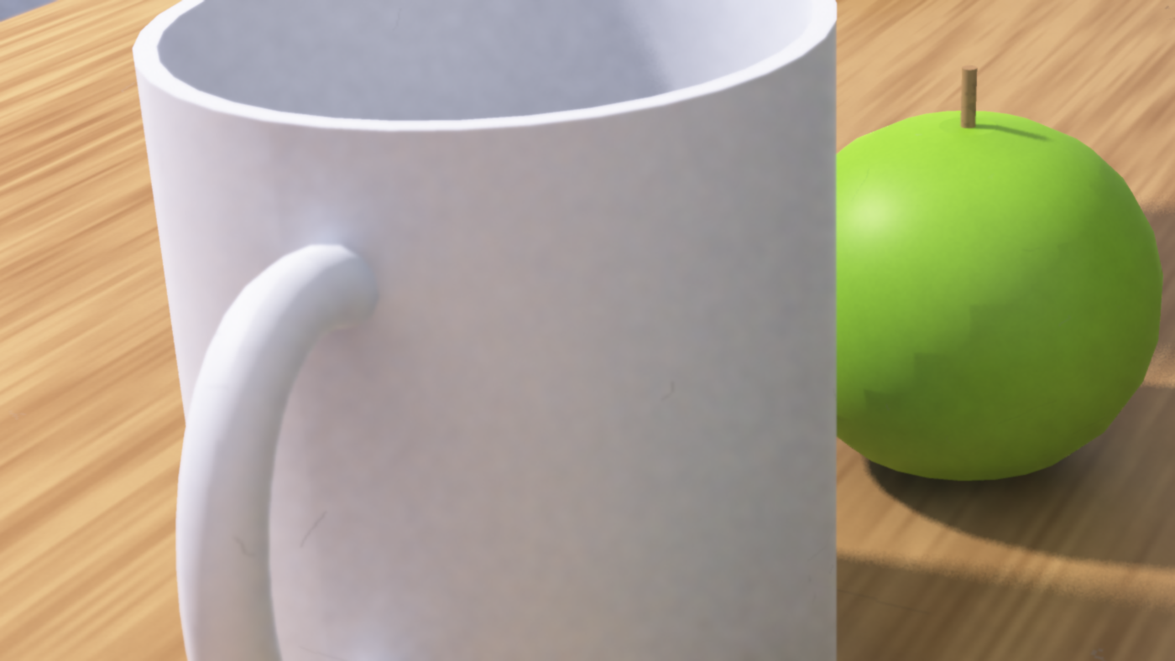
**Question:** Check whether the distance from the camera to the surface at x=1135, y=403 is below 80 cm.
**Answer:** yes

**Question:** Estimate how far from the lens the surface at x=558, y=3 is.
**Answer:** Roughly 31.8 cm from the viewpoint.

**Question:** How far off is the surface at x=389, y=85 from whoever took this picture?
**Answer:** Looks like 32.0 cm.

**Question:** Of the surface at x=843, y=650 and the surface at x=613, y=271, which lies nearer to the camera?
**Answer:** The surface at x=613, y=271 is closer.

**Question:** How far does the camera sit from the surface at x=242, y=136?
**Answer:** I'd estimate 24.3 cm.

